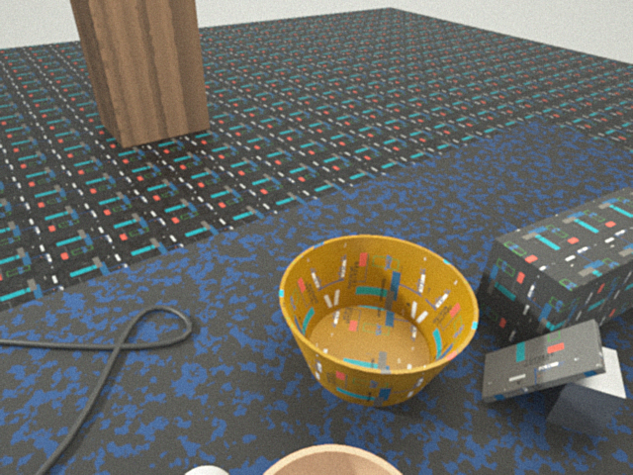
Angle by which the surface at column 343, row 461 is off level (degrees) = 76
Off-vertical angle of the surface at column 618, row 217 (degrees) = 90
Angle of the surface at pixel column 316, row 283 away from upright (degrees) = 18
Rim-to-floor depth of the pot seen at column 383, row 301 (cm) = 7.3
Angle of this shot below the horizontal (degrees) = 36
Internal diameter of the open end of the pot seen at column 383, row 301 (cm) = 16.1
